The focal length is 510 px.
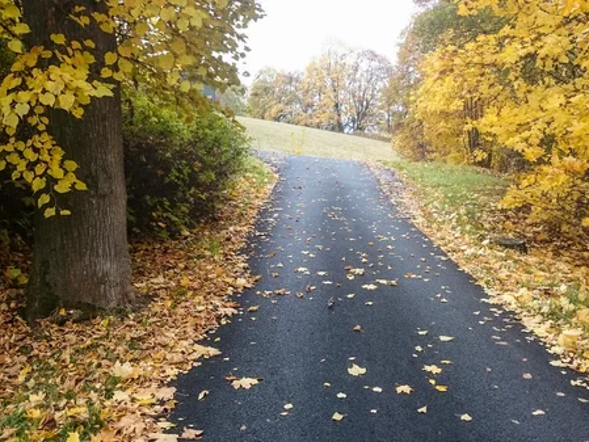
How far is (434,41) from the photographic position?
17.0 metres

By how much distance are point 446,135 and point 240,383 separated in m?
18.6

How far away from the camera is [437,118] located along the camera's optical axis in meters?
20.9

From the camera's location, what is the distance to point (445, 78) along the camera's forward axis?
8.53 meters

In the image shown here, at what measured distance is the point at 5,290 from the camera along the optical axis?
6224 millimetres

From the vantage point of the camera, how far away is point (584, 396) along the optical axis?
4.25 m

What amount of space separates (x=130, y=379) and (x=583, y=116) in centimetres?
543

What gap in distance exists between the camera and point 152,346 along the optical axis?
5.42 metres

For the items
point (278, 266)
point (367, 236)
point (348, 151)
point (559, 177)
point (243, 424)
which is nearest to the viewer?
point (243, 424)

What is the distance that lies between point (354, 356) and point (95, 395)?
2.42m

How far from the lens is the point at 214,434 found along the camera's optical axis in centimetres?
395

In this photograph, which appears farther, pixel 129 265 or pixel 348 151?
pixel 348 151

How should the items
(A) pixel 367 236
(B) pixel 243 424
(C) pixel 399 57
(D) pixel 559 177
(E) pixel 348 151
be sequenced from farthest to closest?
1. (E) pixel 348 151
2. (C) pixel 399 57
3. (A) pixel 367 236
4. (D) pixel 559 177
5. (B) pixel 243 424

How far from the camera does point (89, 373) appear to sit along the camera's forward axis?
4.82m

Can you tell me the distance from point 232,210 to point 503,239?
595 cm

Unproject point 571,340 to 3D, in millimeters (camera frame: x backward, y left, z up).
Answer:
(-5155, -2921, -1261)

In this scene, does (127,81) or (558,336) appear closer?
(558,336)

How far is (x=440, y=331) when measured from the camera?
5.72 metres

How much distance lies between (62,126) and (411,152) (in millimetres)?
23264

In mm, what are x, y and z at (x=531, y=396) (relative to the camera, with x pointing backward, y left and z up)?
(-4281, -2069, -1533)

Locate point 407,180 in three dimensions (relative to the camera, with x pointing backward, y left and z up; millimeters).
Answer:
(-17819, -4027, 1452)

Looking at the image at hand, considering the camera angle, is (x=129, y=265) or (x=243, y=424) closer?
(x=243, y=424)

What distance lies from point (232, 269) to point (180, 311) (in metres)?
1.83
